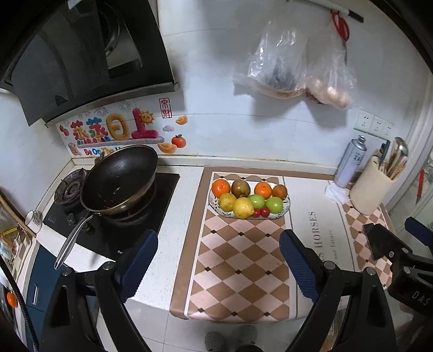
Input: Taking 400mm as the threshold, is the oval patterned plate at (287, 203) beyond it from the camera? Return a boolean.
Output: true
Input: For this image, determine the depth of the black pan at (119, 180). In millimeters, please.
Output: approx. 569mm
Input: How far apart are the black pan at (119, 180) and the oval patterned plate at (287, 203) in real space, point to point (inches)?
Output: approx. 24.7in
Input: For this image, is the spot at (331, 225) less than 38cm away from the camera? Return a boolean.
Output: false
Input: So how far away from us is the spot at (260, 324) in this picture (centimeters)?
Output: approx. 30.7cm
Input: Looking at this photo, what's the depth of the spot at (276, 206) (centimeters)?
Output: approx. 49.3cm
